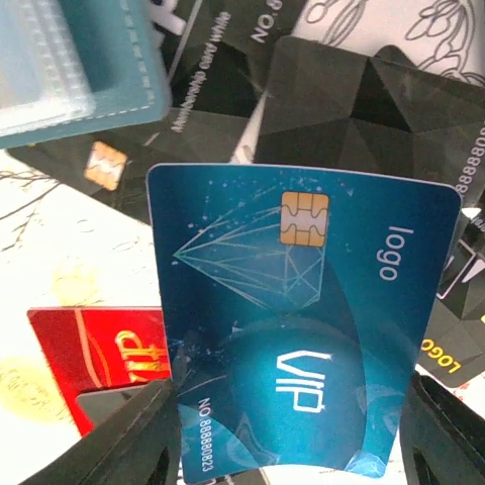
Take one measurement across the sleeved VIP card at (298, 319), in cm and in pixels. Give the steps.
True span ≈ 5.2 cm
Opposite edges: (166, 323), (428, 316)
Span in pixels = √((428 − 166)² + (323 − 316)²) = 262 px
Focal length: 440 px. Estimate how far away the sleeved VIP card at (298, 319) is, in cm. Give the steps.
Distance from the camera = focal length × true span / span in pixels = 440 × 5.2 / 262 = 8.7 cm
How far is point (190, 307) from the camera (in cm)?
8.5
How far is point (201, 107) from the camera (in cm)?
10.1
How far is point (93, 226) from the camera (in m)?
0.120
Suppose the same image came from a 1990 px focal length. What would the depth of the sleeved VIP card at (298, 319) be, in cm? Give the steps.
Distance from the camera = focal length × true span / span in pixels = 1990 × 5.2 / 262 = 39.5 cm
